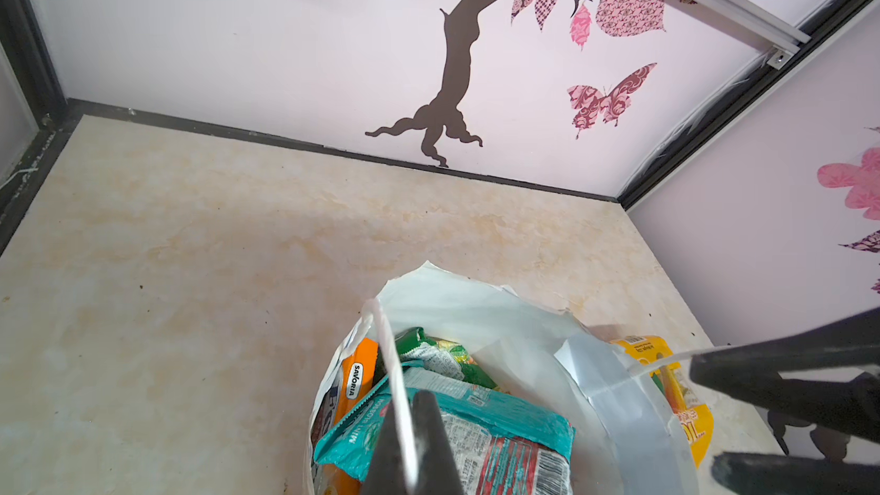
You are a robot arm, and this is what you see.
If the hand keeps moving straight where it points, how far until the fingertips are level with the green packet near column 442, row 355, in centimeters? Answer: 17.2 cm.
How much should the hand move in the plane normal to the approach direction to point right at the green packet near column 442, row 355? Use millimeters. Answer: Right 34 mm, then down 161 mm.
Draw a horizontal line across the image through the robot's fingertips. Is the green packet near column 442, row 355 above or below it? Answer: Above.
